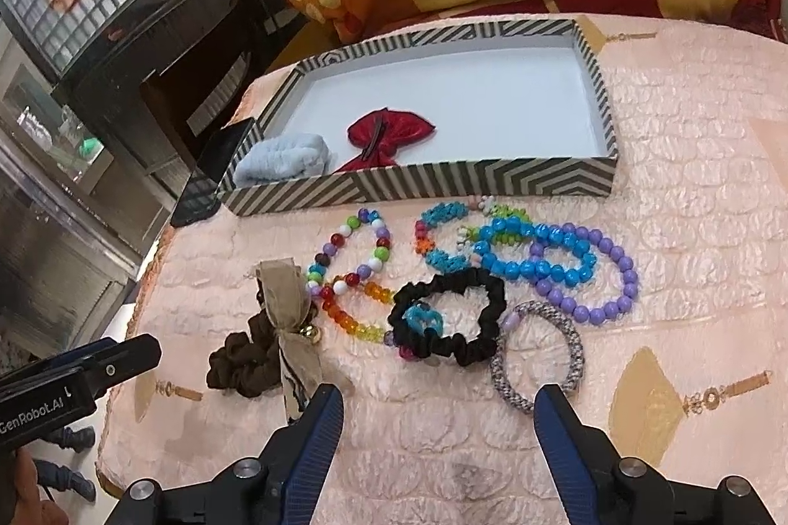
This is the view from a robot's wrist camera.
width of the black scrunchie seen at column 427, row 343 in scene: 2.3 in
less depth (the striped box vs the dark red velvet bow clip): the striped box
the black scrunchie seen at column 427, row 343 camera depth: 8.0 in
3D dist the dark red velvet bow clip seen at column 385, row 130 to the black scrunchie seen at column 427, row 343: 7.6 in
